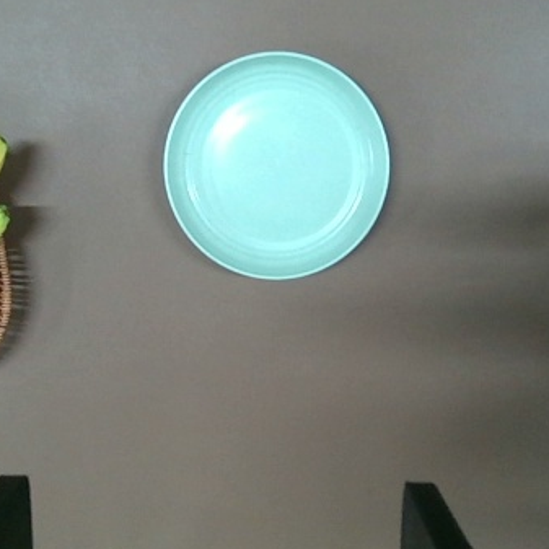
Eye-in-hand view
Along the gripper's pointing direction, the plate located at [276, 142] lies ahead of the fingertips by 16.4 in.
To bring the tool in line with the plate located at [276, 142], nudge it right.
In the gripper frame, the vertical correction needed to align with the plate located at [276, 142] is 5.9 in up.
